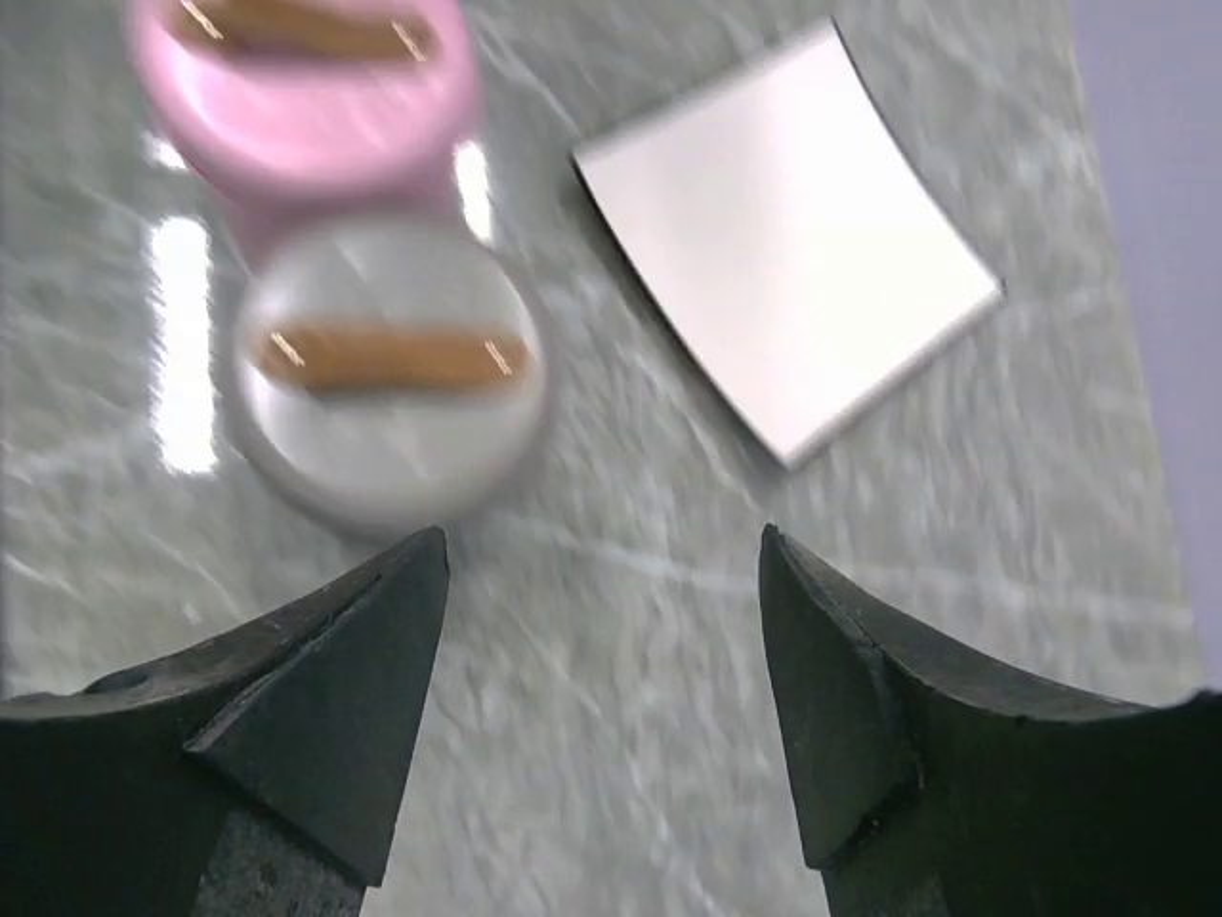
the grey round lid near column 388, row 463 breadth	95mm
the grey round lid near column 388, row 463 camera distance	228mm
